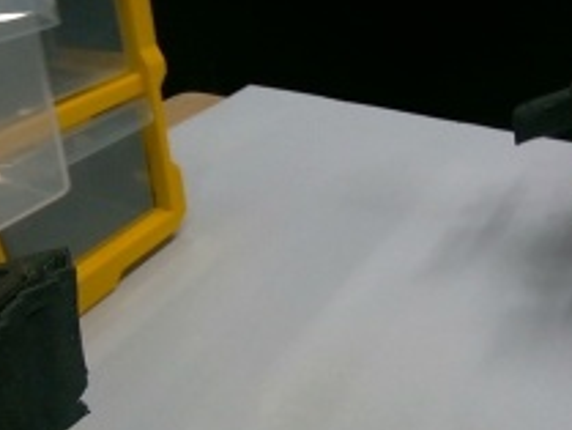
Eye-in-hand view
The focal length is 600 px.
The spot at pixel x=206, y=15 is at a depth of 810 mm.
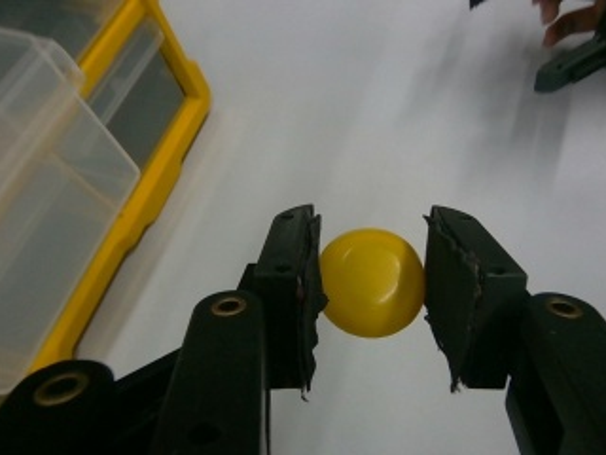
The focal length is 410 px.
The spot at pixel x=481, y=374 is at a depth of 75 mm.
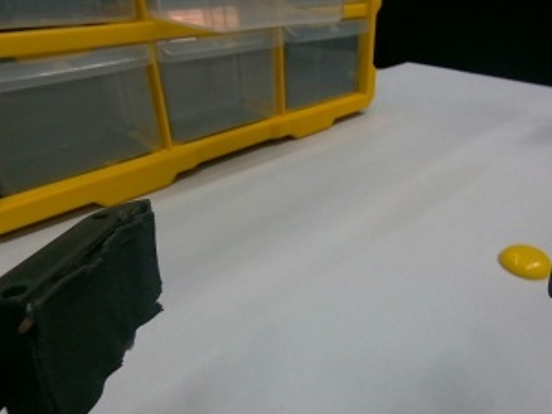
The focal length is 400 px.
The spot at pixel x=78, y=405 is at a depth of 68 mm.
